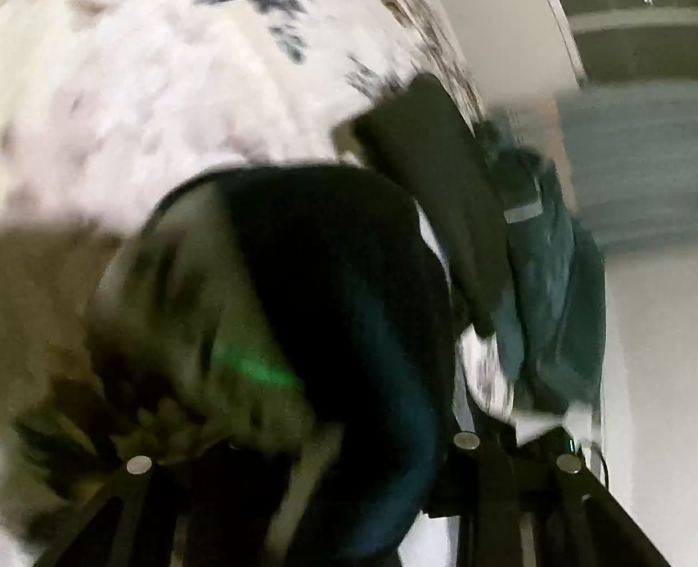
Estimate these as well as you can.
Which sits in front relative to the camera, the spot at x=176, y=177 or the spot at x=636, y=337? The spot at x=176, y=177.
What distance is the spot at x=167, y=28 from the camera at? 0.144m.
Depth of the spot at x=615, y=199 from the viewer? 1.206m.
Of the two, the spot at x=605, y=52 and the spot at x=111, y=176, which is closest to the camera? The spot at x=111, y=176.
